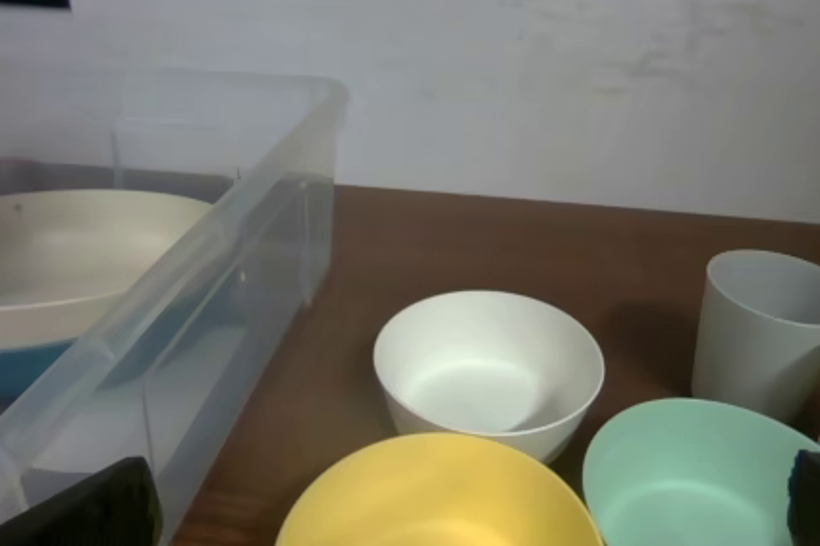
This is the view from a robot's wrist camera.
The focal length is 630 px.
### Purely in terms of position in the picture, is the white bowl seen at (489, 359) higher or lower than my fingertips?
higher

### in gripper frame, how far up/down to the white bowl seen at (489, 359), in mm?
141 mm down

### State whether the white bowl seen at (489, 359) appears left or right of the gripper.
right

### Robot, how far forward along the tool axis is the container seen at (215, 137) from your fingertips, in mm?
about 385 mm

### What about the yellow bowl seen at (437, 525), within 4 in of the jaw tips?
no

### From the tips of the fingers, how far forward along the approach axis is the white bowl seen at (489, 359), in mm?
about 250 mm

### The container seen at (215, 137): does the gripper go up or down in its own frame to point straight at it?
down

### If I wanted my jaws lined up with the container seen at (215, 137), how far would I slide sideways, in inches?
7.2 in to the left

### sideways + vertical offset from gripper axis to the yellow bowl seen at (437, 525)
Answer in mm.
11 mm to the left; 152 mm down

